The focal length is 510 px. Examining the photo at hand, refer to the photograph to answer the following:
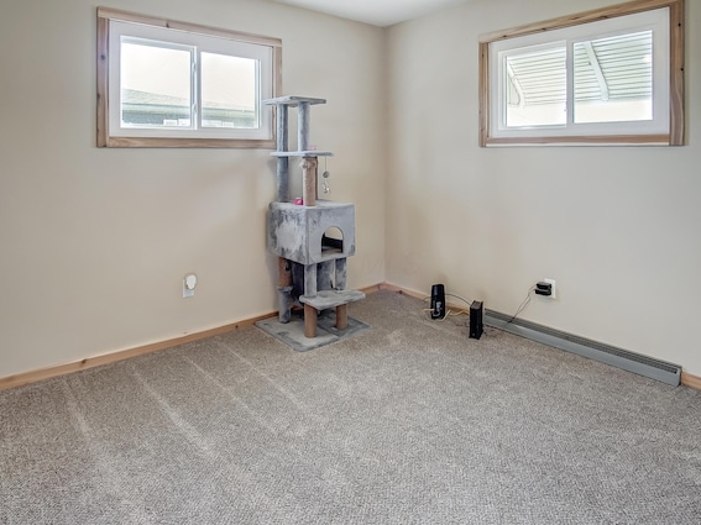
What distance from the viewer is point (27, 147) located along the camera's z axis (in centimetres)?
268

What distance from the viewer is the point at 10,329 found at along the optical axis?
273cm

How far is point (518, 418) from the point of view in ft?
8.01

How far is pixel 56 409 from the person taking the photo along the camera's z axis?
250 centimetres

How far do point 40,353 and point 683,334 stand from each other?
11.8 feet

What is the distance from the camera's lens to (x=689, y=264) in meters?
2.75

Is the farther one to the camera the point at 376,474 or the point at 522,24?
the point at 522,24

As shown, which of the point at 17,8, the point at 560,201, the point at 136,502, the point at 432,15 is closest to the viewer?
the point at 136,502

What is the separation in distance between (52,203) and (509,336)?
2.98 metres

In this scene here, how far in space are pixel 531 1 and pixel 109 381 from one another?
349 centimetres

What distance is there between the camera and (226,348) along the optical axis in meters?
3.30

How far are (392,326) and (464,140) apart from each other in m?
1.50

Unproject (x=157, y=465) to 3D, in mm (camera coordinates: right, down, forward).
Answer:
(-793, 834, 2064)

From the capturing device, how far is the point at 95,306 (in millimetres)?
3013

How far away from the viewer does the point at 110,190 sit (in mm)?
2995

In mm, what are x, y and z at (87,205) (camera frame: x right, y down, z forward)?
(-1534, -331, 2915)

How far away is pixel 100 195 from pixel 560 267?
2.91m

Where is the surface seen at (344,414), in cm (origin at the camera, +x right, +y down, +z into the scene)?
(-3, 75, 248)

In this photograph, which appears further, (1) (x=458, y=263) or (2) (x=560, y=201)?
(1) (x=458, y=263)

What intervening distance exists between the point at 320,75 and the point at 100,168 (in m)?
1.83

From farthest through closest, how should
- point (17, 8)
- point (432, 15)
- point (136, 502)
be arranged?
point (432, 15)
point (17, 8)
point (136, 502)

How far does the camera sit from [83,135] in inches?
113

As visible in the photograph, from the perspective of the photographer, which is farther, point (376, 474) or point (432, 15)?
point (432, 15)
